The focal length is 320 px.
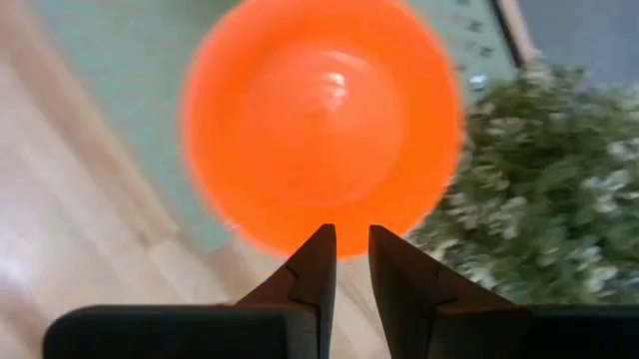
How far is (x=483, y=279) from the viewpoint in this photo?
17.7 centimetres

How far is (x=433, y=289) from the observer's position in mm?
63

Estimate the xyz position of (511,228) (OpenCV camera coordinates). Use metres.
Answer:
(0.099, 0.024, 0.164)

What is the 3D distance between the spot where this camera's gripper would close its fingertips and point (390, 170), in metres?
0.073

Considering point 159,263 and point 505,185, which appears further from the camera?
point 159,263

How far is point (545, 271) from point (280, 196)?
0.134m

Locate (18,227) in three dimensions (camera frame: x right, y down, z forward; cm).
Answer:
(-31.1, 4.7, 33.1)

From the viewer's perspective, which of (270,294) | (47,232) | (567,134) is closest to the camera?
(270,294)

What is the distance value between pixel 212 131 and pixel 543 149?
0.568 feet

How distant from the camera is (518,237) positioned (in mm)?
162

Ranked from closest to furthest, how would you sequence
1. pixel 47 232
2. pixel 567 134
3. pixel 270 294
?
pixel 270 294, pixel 567 134, pixel 47 232

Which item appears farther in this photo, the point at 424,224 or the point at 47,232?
the point at 47,232

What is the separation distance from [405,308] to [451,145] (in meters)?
0.104

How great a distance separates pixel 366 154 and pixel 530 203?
0.086 metres

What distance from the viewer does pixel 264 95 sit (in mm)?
158

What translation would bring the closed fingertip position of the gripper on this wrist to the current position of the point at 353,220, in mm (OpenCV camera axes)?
(7, 1, 57)

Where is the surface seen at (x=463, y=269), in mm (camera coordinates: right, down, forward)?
(82, 49, 181)

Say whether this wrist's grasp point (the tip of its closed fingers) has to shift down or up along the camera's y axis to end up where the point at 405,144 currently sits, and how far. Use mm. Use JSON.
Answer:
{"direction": "up", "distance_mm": 39}

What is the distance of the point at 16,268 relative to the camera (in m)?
0.338

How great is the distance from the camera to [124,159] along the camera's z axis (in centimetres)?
32.4

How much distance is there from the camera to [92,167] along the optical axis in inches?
12.75

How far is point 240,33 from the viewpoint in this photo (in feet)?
0.455

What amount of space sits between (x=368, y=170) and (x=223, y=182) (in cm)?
7.5

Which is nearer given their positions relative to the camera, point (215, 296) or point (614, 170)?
point (614, 170)

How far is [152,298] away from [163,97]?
21.6 cm

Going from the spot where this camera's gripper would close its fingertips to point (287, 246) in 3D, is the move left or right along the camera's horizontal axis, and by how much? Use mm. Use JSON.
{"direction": "left", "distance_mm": 26}

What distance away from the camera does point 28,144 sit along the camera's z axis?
0.317m
